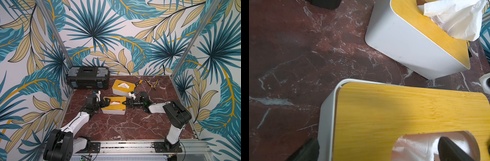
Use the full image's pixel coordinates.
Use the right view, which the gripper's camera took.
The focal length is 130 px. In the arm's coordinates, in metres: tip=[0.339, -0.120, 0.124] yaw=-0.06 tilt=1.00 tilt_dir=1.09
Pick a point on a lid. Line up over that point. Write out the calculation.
Lid: pixel (393, 107)
Going straight down, the gripper lands at: (370, 141)
Offset right in the picture ~ 0.022 m
Offset up in the picture ~ 0.026 m
Picture right, in the arm's axes = (cos(yaw), sin(yaw)) = (cos(-0.06), sin(-0.06)) = (0.998, -0.060)
Picture up, in the arm's axes = (-sin(yaw), cos(yaw)) = (0.060, 0.998)
Move = offset right * picture right + offset up * picture up = 0.022 * (0.998, -0.060) + 0.026 * (0.060, 0.998) = (0.024, 0.025) m
Target = tip + move = (0.339, -0.120) + (0.024, 0.025) = (0.363, -0.095) m
Distance to move = sqrt(0.024**2 + 0.025**2) = 0.035 m
Lined up already (within 0.02 m)? 0.035 >= 0.02, so no
